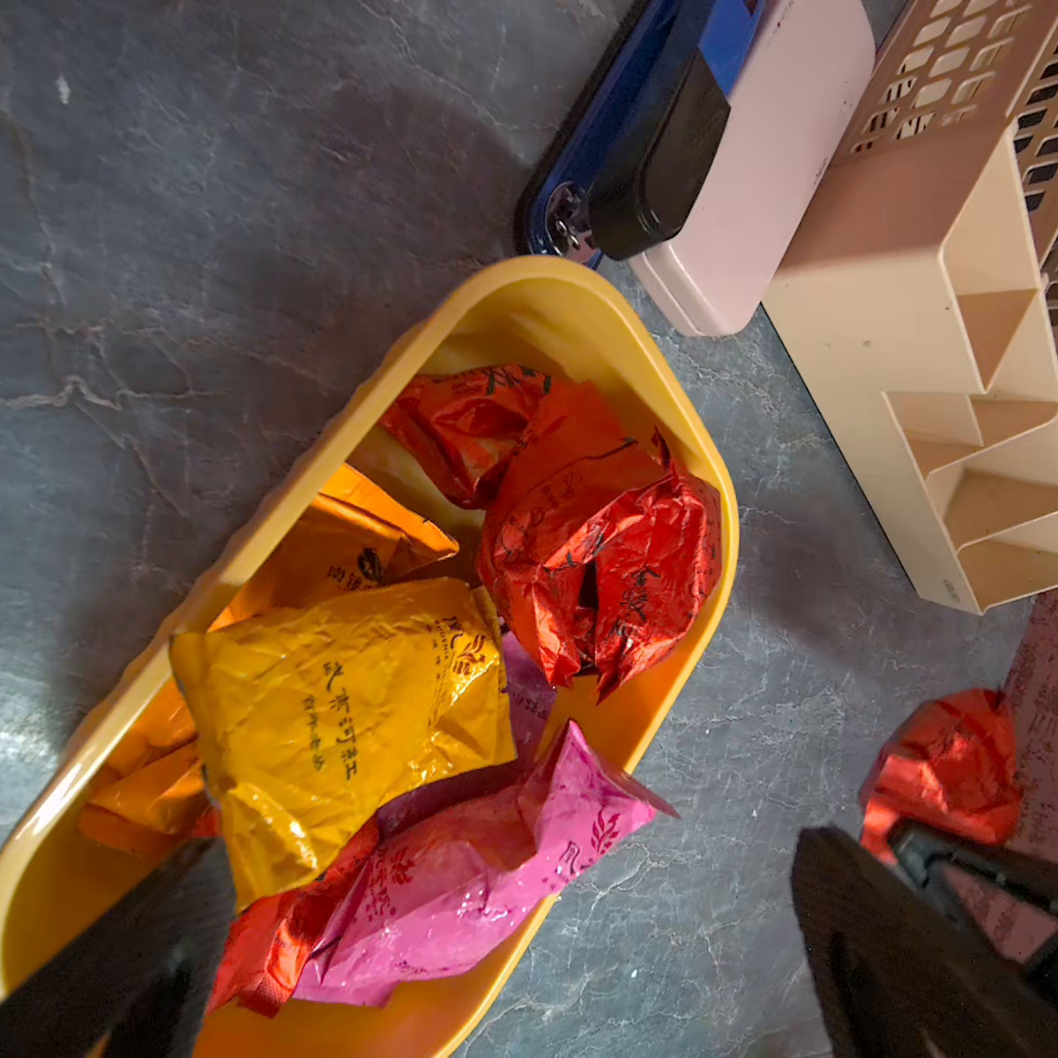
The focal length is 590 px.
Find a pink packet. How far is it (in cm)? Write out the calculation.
Location: (452, 883)
Opposite edges: (300, 998), (611, 768)
Span in the image = √((611 − 300)² + (998 − 768)²) = 387 px
Physical span ≈ 11.6 cm
Depth = focal length × physical span / span in the image = 590 × 11.6 / 387 = 17.7 cm
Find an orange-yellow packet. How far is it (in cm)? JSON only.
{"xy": [346, 699], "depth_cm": 14.6}
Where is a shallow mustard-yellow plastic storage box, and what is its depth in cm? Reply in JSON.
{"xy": [540, 314], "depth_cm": 19.9}
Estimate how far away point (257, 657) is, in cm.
13.3
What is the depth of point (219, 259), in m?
0.18
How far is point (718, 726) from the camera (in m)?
0.37
